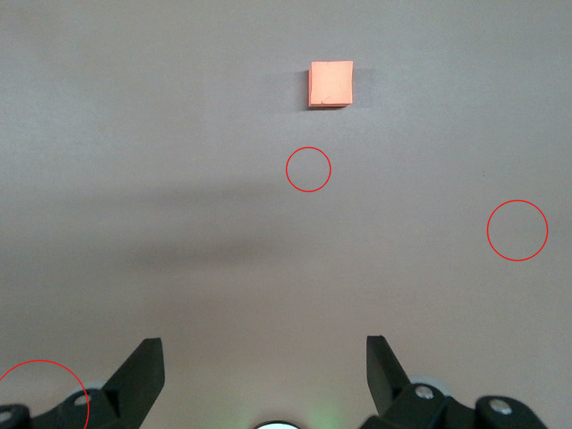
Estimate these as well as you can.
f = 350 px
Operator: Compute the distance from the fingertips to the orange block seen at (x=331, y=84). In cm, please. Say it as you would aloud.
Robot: Forty-five centimetres.
